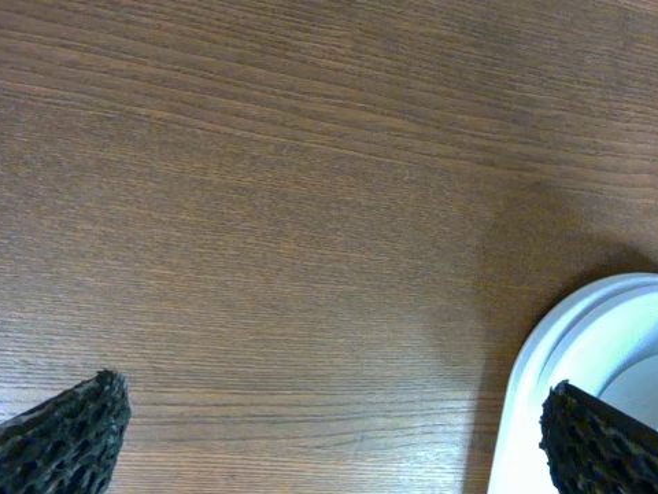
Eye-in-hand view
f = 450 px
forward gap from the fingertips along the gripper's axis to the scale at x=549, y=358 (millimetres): 121
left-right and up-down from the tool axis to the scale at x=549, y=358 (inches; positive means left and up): -4.4, -3.5
